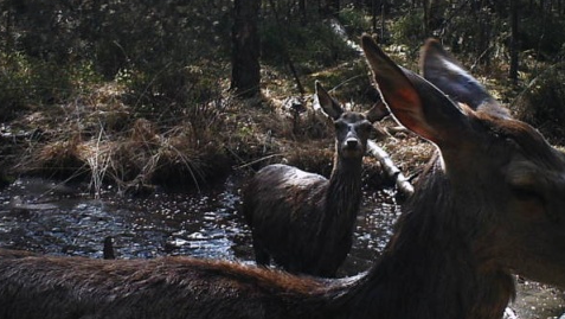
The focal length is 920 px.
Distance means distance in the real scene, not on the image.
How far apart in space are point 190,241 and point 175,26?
11.4 metres

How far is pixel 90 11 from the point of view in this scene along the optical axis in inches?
936

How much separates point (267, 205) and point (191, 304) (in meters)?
6.94

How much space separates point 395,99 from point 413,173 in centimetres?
1047

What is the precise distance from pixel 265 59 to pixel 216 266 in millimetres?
19496

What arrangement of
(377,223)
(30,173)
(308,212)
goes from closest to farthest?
(308,212), (377,223), (30,173)

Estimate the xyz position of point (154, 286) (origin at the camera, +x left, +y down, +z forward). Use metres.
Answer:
(0.42, 0.42, 3.01)

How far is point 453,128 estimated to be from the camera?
3.17 meters

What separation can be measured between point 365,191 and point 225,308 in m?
10.9

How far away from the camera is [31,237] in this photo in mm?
10754

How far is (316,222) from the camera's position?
8.89 metres

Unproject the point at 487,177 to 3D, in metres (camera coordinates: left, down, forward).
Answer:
(-0.71, 0.06, 3.17)

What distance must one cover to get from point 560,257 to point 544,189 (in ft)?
0.77

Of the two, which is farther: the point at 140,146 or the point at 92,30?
the point at 92,30

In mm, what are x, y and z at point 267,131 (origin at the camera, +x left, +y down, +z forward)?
(260, -476, 15465)

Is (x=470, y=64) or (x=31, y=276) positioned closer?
(x=31, y=276)

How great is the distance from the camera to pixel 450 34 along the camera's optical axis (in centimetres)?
2244

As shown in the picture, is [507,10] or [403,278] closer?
[403,278]

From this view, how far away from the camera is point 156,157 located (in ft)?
45.5

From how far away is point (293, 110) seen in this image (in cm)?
1565

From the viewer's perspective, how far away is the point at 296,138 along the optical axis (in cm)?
1505

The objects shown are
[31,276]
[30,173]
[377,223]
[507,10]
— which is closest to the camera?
[31,276]

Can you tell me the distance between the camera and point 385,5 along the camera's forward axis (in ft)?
95.7
